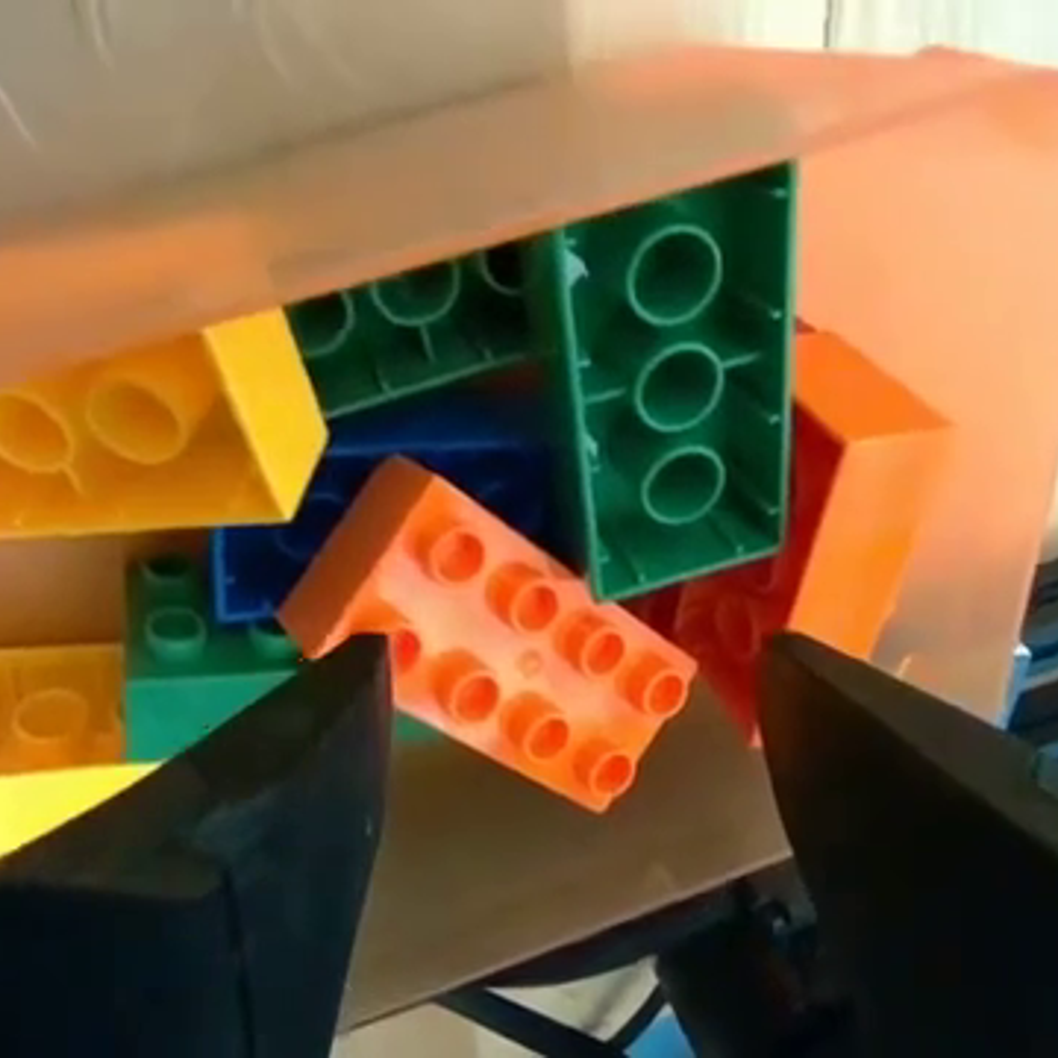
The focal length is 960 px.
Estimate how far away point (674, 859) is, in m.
0.177
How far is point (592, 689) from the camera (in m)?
0.156
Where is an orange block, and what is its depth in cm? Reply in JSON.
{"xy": [533, 671], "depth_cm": 14.9}
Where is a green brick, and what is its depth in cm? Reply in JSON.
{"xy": [207, 665], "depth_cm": 15.1}
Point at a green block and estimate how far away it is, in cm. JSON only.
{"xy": [662, 280], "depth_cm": 12.6}
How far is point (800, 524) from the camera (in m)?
0.143
